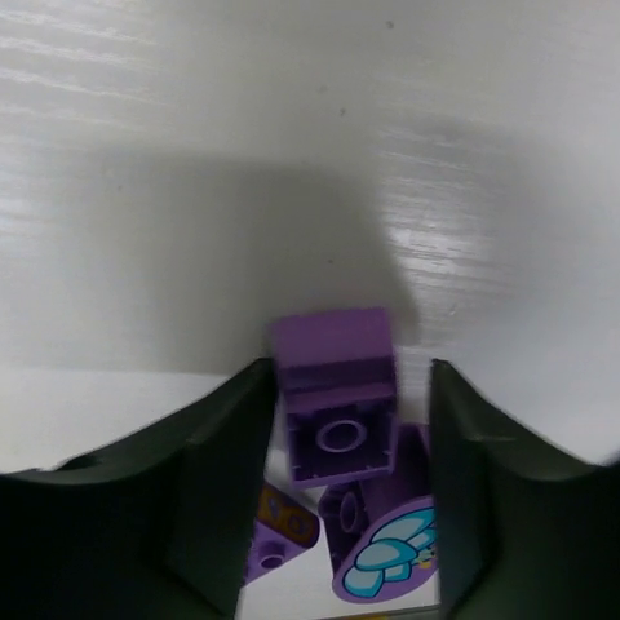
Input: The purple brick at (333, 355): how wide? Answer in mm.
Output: 29
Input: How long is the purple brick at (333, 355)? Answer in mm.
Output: 50
